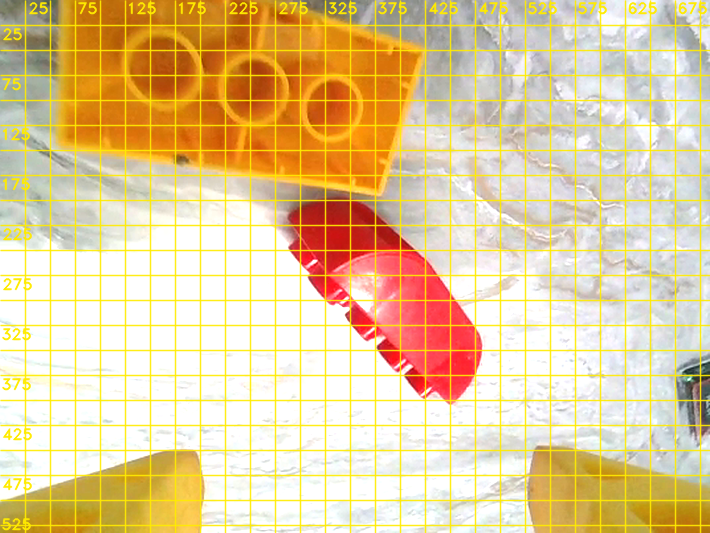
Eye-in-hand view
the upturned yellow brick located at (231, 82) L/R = left
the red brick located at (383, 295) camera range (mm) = 121
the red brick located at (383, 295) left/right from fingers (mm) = right: 5
